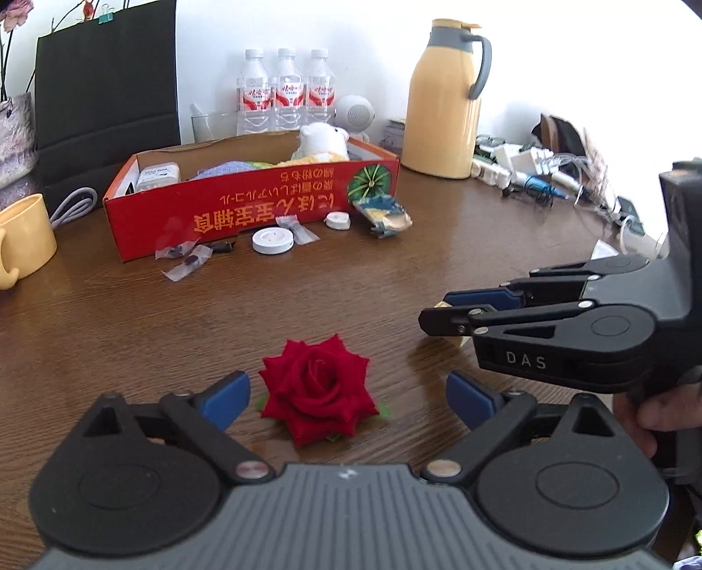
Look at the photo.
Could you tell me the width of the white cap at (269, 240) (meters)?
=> about 0.041 meters
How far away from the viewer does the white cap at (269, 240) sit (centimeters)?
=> about 30.9 centimeters
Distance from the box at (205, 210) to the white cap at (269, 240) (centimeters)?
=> about 7.2 centimeters
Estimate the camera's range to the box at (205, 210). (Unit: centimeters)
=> about 29.6 centimeters
